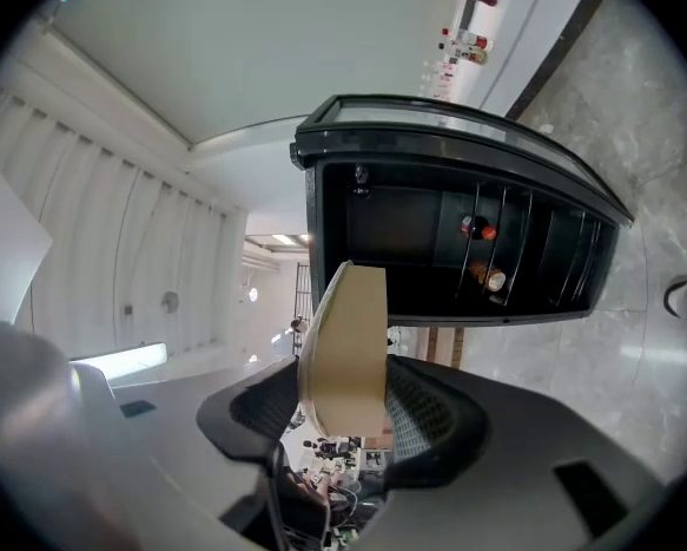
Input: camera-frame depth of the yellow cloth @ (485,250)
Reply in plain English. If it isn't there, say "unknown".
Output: unknown
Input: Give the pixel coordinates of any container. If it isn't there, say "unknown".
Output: (345,343)
